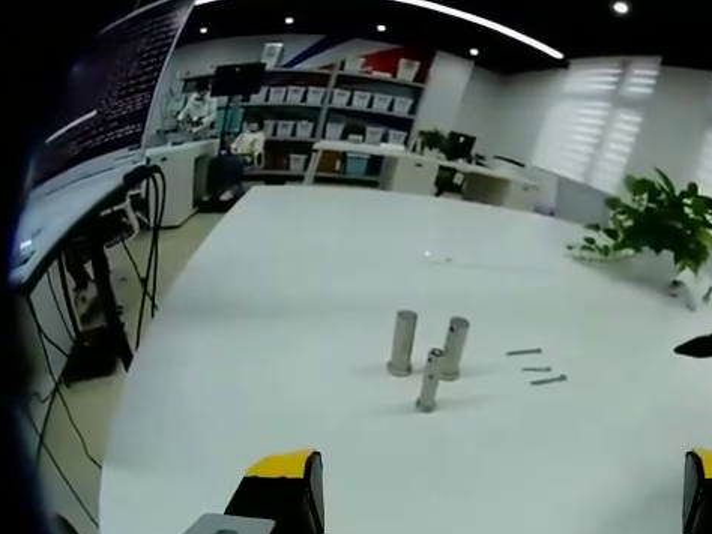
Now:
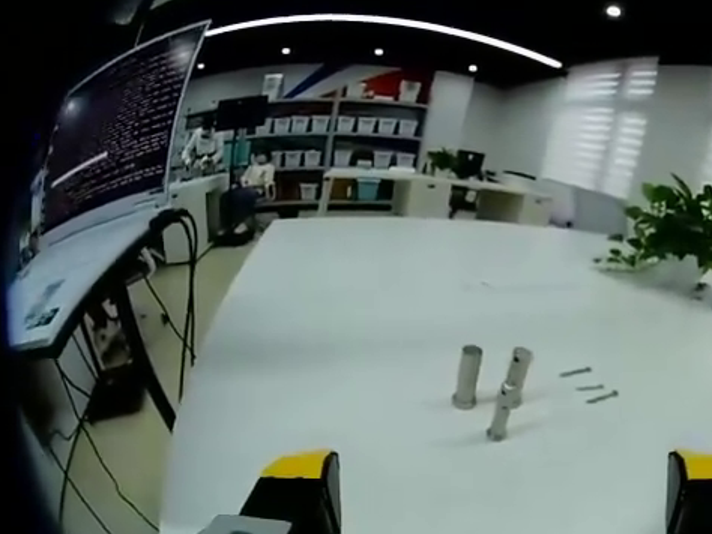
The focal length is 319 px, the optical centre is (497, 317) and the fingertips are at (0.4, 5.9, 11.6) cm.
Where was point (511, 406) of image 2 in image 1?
[439, 377]
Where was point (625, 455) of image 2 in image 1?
[564, 442]
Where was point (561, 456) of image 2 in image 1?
[492, 435]
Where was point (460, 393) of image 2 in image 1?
[395, 360]
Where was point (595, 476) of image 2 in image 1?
[527, 460]
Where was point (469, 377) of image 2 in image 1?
[404, 343]
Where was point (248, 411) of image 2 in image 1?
[194, 367]
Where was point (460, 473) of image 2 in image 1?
[382, 440]
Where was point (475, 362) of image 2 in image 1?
[410, 328]
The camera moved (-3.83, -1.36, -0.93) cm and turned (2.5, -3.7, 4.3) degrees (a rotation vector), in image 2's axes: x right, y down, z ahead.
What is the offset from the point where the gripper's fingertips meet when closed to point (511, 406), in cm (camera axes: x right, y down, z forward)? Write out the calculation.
Same point in image 1: (439, 377)
Lens distortion: small
With the camera's turn undone = (439, 377) rotated by (-2.5, 3.7, -4.3) degrees = (465, 394)
Parallax in x = 465 − 511 = -46 px
Pixels from centre = 465 − 497 = -32 px
Depth = (focal length × move right − pixels from centre × move ahead) ÷ parallax = (319 × (-3.83) − (-32) × (-0.93)) ÷ (-46) = (-1221.77 − 29.76) ÷ (-46) = -1251.53 ÷ (-46) = 27.2 cm
Right of the camera ≈ 1.2 cm
Down from the camera ≈ 7.8 cm
Offset = (right, down, depth) − fingertips = (1.2, 7.8, 27.2) − (0.4, 5.9, 11.6) = (0.8, 1.9, 15.6) cm
Would the fingertips close on that exact spot? no
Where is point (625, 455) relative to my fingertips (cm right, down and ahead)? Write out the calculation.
Same point in image 1: (564, 442)
Lens distortion: too large to triangulate
Estimated depth ≈ 28.6 cm
Right of the camera ≈ 13.1 cm
Down from the camera ≈ 14.1 cm
Offset = (right, down, depth) − fingertips = (13.1, 14.1, 28.6) − (0.4, 5.9, 11.6) = (12.7, 8.2, 17.0) cm
Would the fingertips close on that exact spot? no
